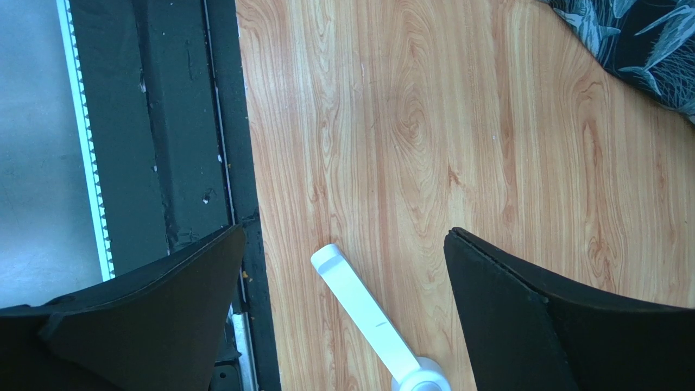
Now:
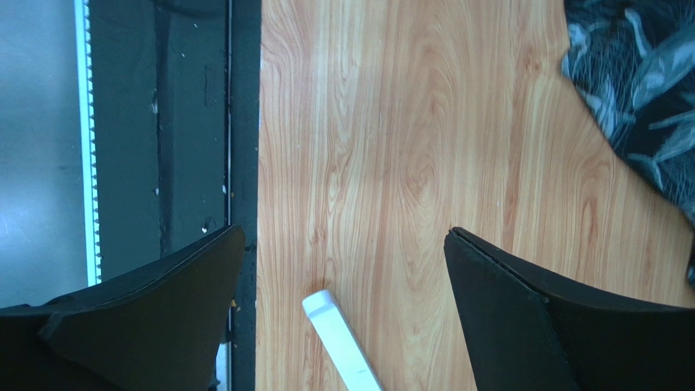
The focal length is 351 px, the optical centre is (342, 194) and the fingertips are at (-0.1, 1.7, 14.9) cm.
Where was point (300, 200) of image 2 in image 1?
[295, 160]
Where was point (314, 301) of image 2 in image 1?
[322, 255]
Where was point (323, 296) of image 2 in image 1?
[330, 250]
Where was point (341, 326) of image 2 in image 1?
[354, 282]
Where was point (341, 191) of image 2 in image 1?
[335, 146]
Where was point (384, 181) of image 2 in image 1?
[375, 130]
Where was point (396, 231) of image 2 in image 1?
[395, 178]
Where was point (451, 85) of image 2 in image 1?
[427, 26]
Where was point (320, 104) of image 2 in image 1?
[301, 63]
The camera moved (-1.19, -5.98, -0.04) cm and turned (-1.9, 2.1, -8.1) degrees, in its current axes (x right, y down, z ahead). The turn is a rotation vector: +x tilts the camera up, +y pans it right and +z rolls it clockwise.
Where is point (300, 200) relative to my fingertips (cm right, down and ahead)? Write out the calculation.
Same point in image 1: (295, 160)
Lens distortion: small
Without the rotation = (295, 160) rotated by (1.9, -2.1, 8.1) degrees = (288, 141)
Parallax in y = 141 - 200 = -59 px
Pixels from centre = 141 - 194 = -53 px
Depth = (focal length × move down - pixels from centre × move ahead) / parallax = (351 × (-5.98) - (-53) × (-0.04)) / (-59) = (-2098.98 - 2.12) / (-59) = -2101.1 / (-59) = 35.6 cm
Right of the camera = (x - centre x) × depth / focal length = (300 - 342) × 35.6 / 351 = -4.3 cm
Down from the camera = (y - centre y) × depth / focal length = (200 - 194) × 35.6 / 351 = 0.6 cm
From the fingertips = (right, down, depth) - fingertips = (-4.3, 0.6, 35.6) - (-0.1, 1.7, 14.9) = (-4.2, -1.1, 20.7) cm
If I closed now, would that point be between the fingertips? no
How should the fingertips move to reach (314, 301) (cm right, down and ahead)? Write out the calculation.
Same point in image 1: (322, 255)
Lens distortion: small
Without the rotation = (322, 255) rotated by (1.9, -2.1, 8.1) degrees = (302, 239)
Parallax in y = 239 - 301 = -62 px
Pixels from centre = 239 - 194 = 45 px
Depth = (focal length × move down - pixels from centre × move ahead) / parallax = (351 × (-5.98) - 45 × (-0.04)) / (-62) = (-2098.98 - (-1.8)) / (-62) = -2097.18 / (-62) = 33.8 cm
Right of the camera = (x - centre x) × depth / focal length = (314 - 342) × 33.8 / 351 = -2.7 cm
Down from the camera = (y - centre y) × depth / focal length = (301 - 194) × 33.8 / 351 = 10.3 cm
From the fingertips = (right, down, depth) - fingertips = (-2.7, 10.3, 33.8) - (-0.1, 1.7, 14.9) = (-2.6, 8.6, 18.9) cm
If I closed now, would that point be between the fingertips? no
